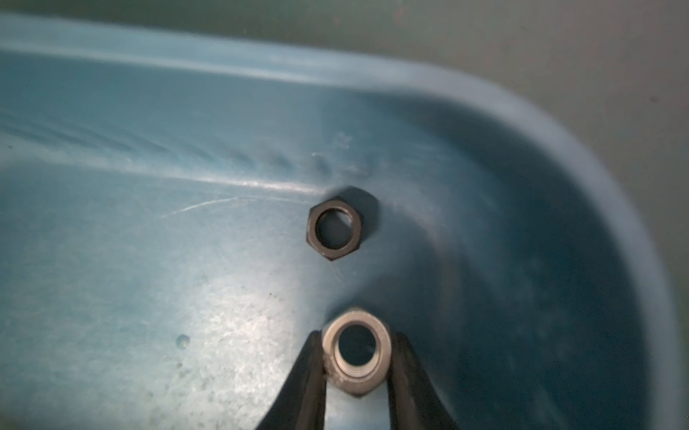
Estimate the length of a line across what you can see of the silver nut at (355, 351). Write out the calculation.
Physical size ≈ 2.1 cm
Edge pixels: (323, 354), (391, 349)
Size in pixels = sqrt((391 - 323)^2 + (354 - 349)^2) = 68 px
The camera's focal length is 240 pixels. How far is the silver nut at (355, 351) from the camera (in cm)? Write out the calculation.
Distance from the camera = focal length * physical size / size in pixels = 240 * 2.1 / 68 = 7.4 cm
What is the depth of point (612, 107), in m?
0.11
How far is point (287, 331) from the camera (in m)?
0.10
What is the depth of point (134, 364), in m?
0.10
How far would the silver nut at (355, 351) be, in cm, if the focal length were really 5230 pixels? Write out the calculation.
Distance from the camera = focal length * physical size / size in pixels = 5230 * 2.1 / 68 = 161.5 cm
